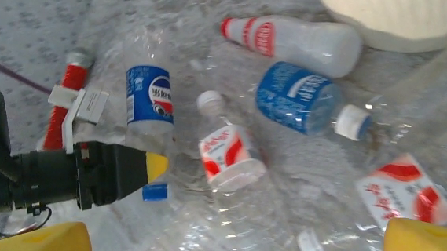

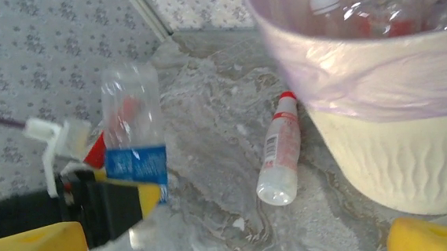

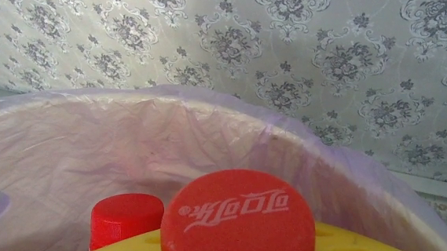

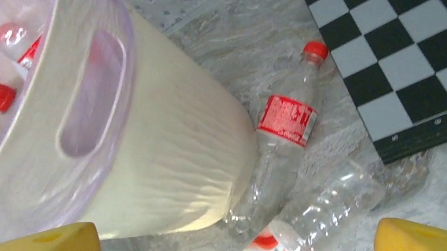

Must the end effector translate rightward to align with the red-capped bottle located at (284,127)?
yes
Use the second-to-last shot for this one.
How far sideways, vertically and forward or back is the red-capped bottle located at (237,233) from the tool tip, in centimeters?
left by 0.1 centimetres, up by 2.7 centimetres, back by 2.5 centimetres
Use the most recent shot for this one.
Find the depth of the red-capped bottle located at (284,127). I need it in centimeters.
34.8 centimetres
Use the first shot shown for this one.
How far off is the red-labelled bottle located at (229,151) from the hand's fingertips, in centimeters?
23.3 centimetres
